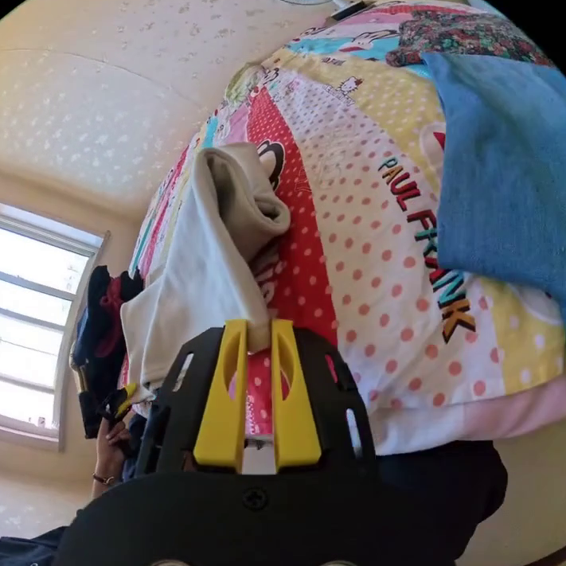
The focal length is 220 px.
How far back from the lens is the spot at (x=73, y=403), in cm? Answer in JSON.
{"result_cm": 106}
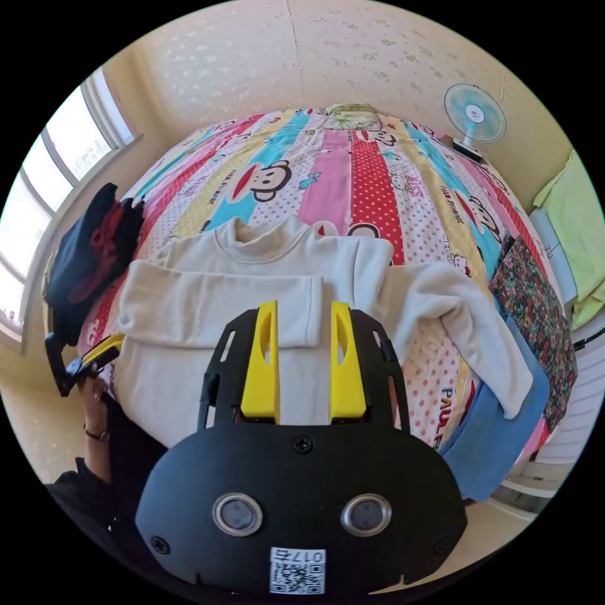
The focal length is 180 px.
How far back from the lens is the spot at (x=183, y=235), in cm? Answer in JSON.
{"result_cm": 38}
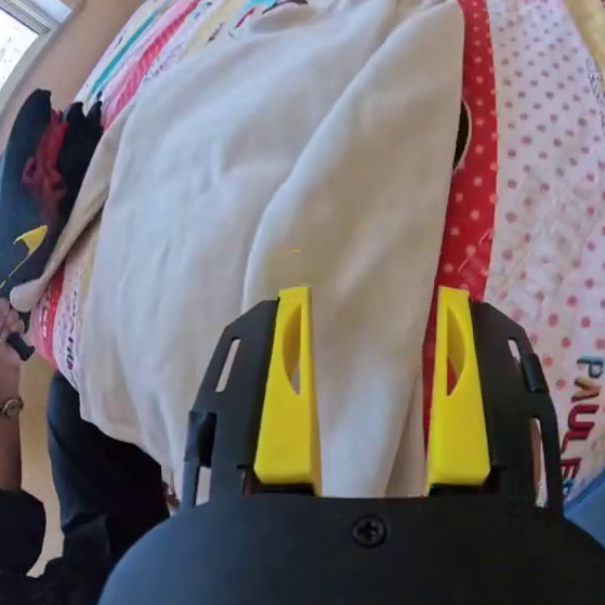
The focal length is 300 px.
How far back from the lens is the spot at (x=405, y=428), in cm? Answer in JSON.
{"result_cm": 20}
